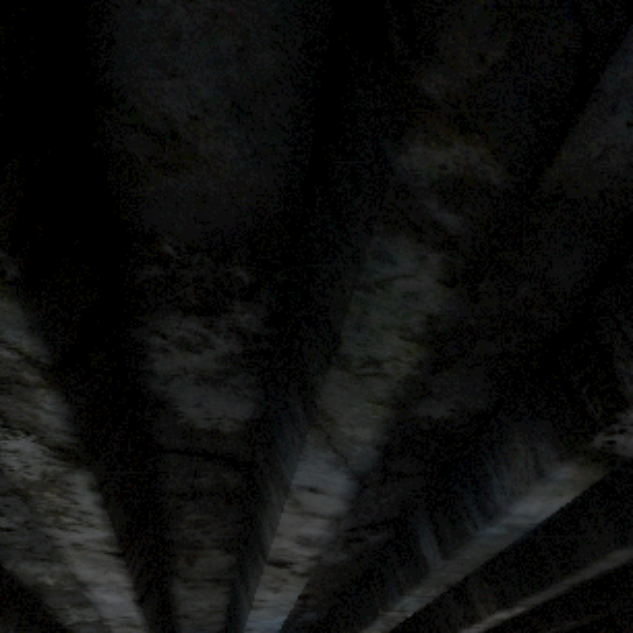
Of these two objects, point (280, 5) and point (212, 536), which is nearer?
point (280, 5)

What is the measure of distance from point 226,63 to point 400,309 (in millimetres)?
337

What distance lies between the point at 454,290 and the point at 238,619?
2366mm

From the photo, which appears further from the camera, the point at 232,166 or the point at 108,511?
the point at 108,511

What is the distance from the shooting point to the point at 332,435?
1.14 meters

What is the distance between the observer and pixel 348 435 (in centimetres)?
114

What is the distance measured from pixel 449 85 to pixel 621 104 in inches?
13.3

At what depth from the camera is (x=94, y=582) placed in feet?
6.13

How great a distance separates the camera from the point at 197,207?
928 millimetres

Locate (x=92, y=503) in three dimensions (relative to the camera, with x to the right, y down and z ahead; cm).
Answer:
(-46, 39, 135)

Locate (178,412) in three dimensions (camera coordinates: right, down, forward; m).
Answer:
(-0.28, 0.21, 1.40)

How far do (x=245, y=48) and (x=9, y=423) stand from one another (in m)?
0.67

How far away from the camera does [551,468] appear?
1.31m

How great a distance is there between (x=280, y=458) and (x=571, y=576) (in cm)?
137

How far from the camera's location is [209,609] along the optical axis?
3005 millimetres

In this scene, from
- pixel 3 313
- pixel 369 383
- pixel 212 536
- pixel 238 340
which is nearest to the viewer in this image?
pixel 3 313

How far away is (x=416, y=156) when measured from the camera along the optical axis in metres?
0.65

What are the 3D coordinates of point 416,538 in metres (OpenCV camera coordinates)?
(0.32, 0.71, 2.01)

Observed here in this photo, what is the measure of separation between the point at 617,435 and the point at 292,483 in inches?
25.0

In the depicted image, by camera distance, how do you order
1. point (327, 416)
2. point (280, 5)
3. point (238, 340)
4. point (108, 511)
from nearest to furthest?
point (280, 5) → point (327, 416) → point (238, 340) → point (108, 511)

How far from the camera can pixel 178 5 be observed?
28.0 inches

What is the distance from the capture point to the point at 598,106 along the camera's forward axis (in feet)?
2.66
